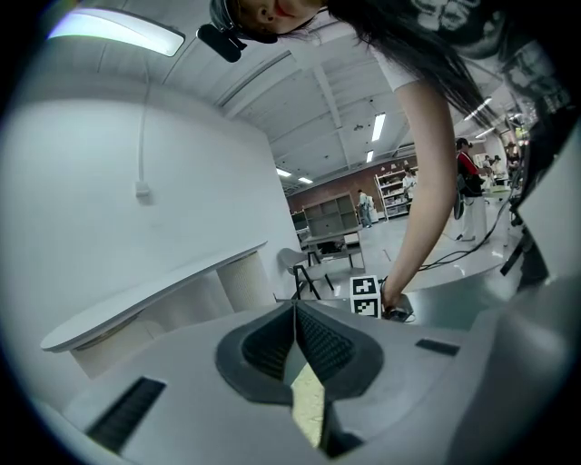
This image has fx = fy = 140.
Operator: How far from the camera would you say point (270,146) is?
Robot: Approx. 2.77m
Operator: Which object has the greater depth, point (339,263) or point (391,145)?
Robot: Point (391,145)
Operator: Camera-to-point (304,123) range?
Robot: Approx. 2.23m
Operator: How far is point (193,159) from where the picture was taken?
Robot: Approx. 1.00m
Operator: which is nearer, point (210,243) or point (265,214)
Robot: Point (210,243)
